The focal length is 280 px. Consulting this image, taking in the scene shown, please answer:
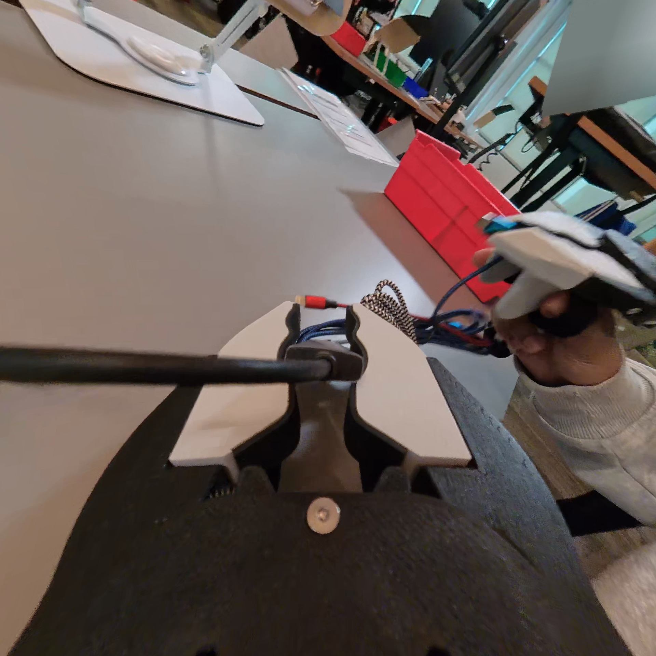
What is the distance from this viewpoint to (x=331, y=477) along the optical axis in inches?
6.35

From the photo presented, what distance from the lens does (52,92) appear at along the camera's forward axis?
219 millimetres

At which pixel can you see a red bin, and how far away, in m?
(443, 213), 0.440 m

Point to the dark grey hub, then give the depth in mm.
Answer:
(325,362), 76 mm

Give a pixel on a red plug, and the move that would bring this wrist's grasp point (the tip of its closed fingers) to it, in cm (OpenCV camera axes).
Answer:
(312, 301), offset (-1.0, -0.8, 5.0)

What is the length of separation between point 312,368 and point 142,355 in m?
0.037

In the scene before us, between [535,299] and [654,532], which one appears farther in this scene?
[654,532]

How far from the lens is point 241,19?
1.066 ft

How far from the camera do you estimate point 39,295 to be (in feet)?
0.448

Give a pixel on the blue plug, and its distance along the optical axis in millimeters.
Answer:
(497,224), 167 millimeters

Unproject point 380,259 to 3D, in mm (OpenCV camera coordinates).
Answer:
(66, -87, 351)

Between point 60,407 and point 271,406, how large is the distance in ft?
0.355

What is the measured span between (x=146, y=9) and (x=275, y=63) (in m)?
2.330

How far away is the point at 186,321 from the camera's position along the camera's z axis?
16.9 cm

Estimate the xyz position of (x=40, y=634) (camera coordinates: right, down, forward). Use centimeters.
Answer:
(-4.2, 4.5, 4.1)

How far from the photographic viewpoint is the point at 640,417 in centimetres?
23.2

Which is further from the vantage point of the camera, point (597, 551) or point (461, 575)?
point (597, 551)

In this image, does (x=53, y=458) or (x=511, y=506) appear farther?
(x=53, y=458)

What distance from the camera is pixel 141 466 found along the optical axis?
0.062m

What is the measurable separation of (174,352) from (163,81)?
1.135 ft

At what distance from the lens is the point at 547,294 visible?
182 mm
